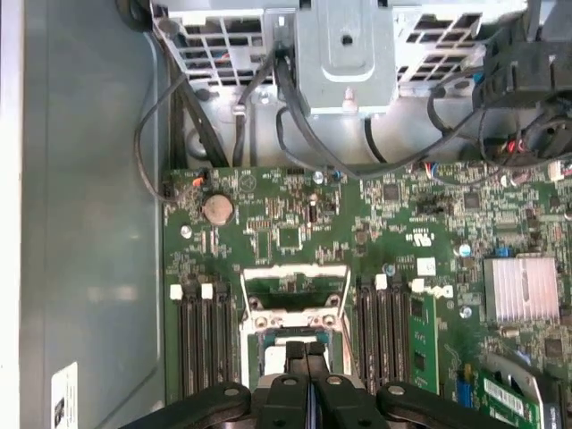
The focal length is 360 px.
(1) If I'm looking through this camera, how far away is the spot at pixel (x=267, y=385)? In millimetres, please.
Solution: 115 mm.
(2) What's the camera depth reading for the spot at pixel (x=60, y=276)? In millimetres, please.
Solution: 136 mm.
(3) Quick one: depth of the spot at pixel (x=303, y=277)? In millimetres, please.
Solution: 248 mm.
(4) i need the depth for the spot at pixel (x=218, y=335)
In millimetres, please.
Solution: 244 mm.
(5) How far into the scene is the spot at pixel (x=489, y=334), counting from the camera? In millimetres, please.
Solution: 247 mm.
(6) the camera and the spot at pixel (x=163, y=281) less than 100 mm apart? True or false?
Solution: False.
(7) Straight-line distance, the spot at pixel (x=562, y=222) to the spot at pixel (x=489, y=334)? In millimetres, please.
Solution: 96 mm.
(8) What depth does the camera see the spot at pixel (x=562, y=222) at? In millimetres, please.
Solution: 252 mm.
